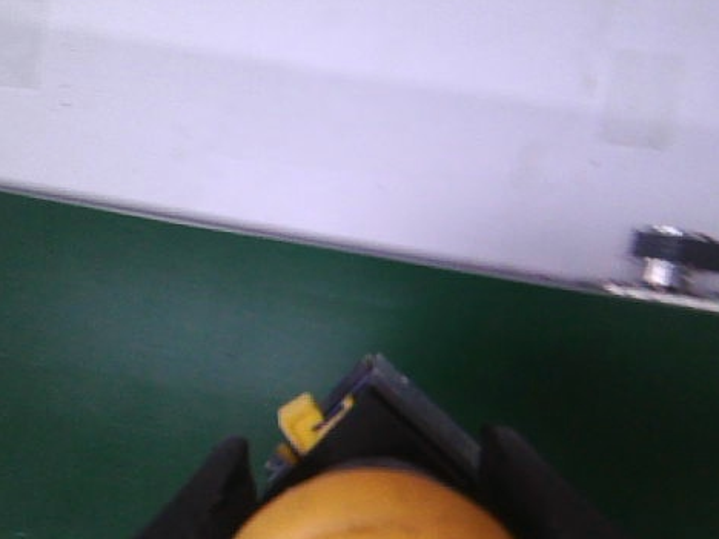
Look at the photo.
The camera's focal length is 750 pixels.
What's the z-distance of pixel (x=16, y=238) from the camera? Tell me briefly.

From the lens, pixel (x=16, y=238) is about 10.7 in away.

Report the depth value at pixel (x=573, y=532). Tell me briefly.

The photo places pixel (x=573, y=532) at a depth of 3.2 in.

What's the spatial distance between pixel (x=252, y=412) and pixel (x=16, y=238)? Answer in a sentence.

The segment joining pixel (x=252, y=412) and pixel (x=16, y=238) has a length of 4.1 in.

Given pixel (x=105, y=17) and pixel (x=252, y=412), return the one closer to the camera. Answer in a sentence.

Of pixel (x=105, y=17) and pixel (x=252, y=412), the shallower in depth is pixel (x=252, y=412).

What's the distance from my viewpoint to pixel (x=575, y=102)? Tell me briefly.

From the lens, pixel (x=575, y=102) is about 12.6 in away.

